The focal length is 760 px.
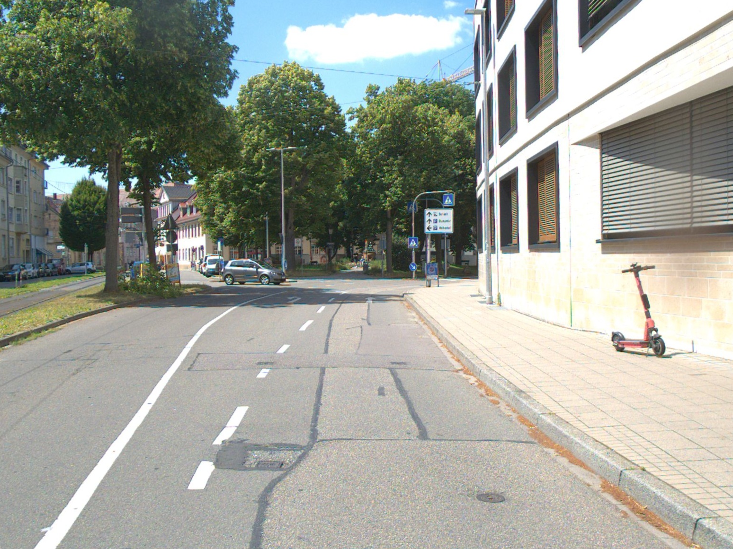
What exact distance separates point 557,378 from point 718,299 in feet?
9.37

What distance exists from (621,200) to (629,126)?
1172 millimetres

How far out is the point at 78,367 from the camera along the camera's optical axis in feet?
37.9

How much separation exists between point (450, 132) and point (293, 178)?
1367cm

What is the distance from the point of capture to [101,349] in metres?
13.8

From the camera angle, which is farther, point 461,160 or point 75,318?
point 461,160

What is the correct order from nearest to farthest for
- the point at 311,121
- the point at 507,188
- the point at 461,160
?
the point at 507,188 < the point at 311,121 < the point at 461,160

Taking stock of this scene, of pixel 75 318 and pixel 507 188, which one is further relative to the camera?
pixel 507 188

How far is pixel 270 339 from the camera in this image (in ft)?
48.9

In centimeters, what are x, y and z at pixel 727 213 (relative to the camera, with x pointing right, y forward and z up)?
(469, 998, 75)

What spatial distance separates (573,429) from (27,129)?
24.9 metres

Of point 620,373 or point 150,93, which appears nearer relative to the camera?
point 620,373

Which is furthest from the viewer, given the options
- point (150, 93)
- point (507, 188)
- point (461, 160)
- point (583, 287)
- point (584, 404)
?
point (461, 160)

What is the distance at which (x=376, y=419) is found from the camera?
743 centimetres

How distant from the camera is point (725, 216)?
10.1 metres

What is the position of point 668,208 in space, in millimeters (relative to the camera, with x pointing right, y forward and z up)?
(4498, 11416, 937)

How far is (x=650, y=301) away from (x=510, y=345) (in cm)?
248

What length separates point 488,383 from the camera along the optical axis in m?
9.73

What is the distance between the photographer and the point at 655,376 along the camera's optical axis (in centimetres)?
848

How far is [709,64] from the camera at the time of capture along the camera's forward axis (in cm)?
920

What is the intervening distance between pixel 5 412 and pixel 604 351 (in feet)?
25.9

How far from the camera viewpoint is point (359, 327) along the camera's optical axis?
58.4 feet

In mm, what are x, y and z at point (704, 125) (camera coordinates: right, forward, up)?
(4604, 10448, 1948)
